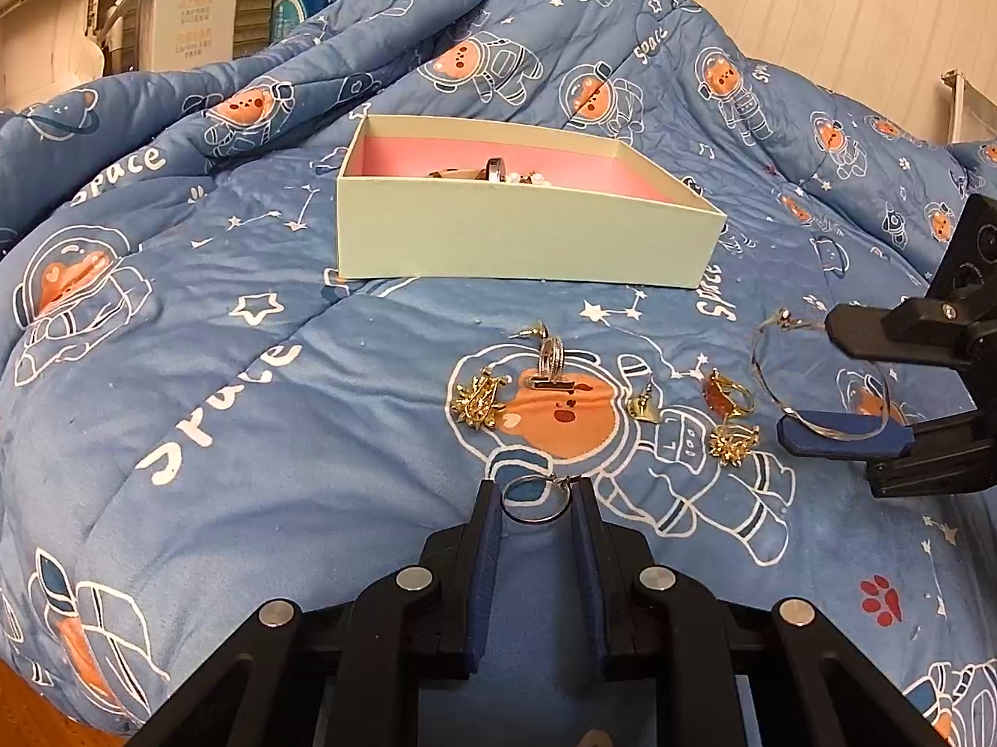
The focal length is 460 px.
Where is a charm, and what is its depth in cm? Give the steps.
Location: (475, 408)
Edges: (457, 386), (502, 410)
Size in pixels = √((502 - 457)² + (410 - 386)²) = 51 px
Physical size ≈ 1.7 cm
Distance = focal length · physical size / size in pixels = 460 · 1.7 / 51 = 15.3 cm
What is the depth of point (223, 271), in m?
0.171
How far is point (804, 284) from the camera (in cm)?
32.0
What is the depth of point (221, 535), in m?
0.089
